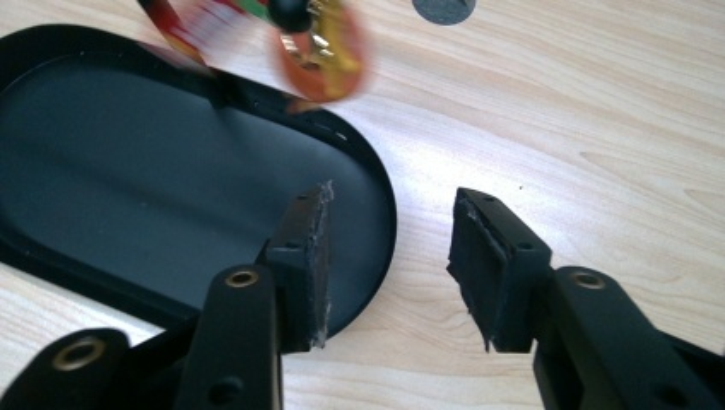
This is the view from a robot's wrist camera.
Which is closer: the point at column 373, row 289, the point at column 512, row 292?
The point at column 512, row 292 is closest.
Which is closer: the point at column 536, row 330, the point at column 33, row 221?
The point at column 536, row 330 is closest.
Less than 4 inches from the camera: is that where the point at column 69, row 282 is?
No.
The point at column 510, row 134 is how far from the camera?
Roughly 10.4 inches.
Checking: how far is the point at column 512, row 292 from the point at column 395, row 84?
Close to 8.7 inches.
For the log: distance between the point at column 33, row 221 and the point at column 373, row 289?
Approximately 9.0 inches.
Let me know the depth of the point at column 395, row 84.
I'd say 10.6 inches.
